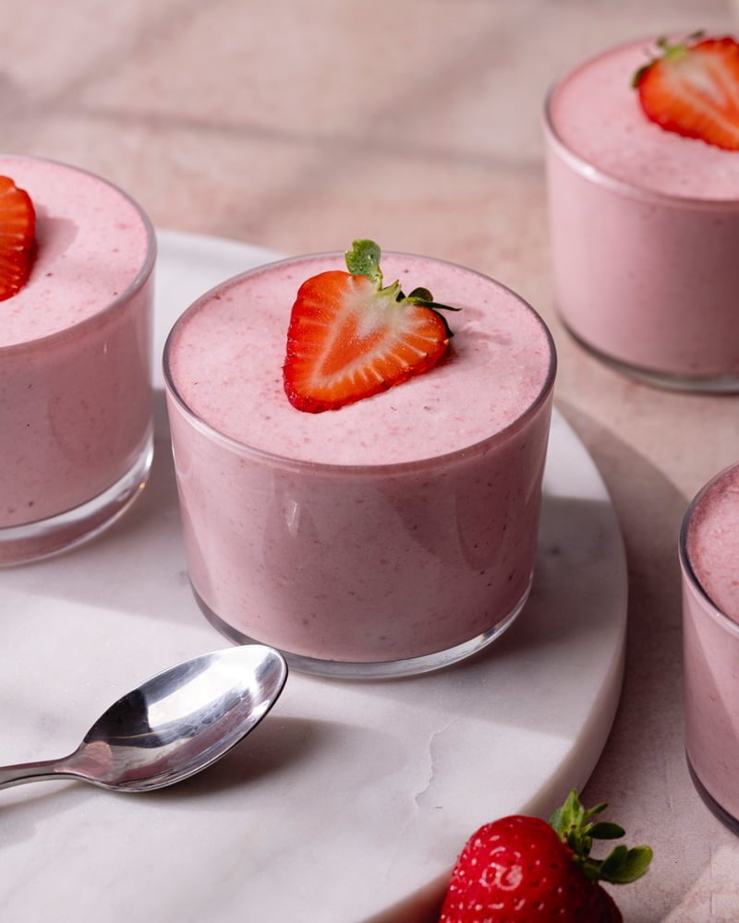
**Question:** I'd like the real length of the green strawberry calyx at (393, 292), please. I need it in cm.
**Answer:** 2.9 cm

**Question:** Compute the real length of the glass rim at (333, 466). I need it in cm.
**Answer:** 7.9 cm

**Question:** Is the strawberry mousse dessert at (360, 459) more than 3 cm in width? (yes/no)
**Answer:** Yes

